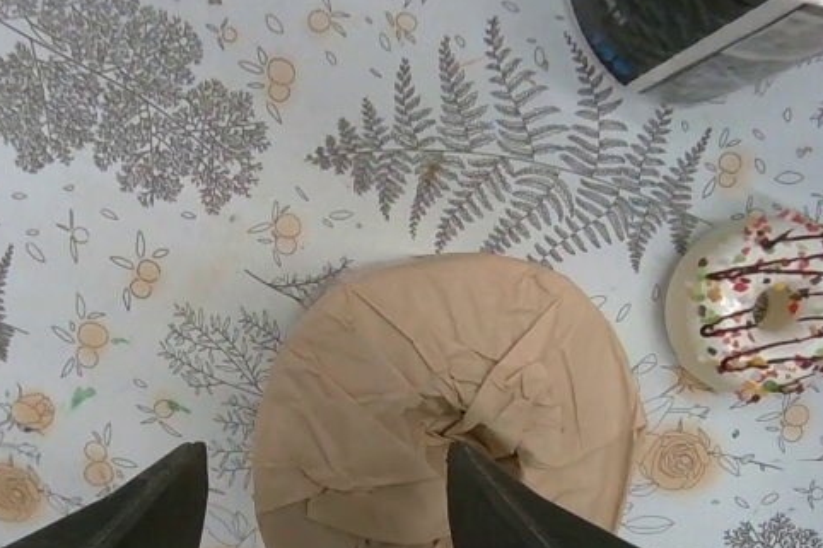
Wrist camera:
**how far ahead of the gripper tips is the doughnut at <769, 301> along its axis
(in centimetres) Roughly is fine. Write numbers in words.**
Ten centimetres

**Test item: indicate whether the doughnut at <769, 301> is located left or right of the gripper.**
Right

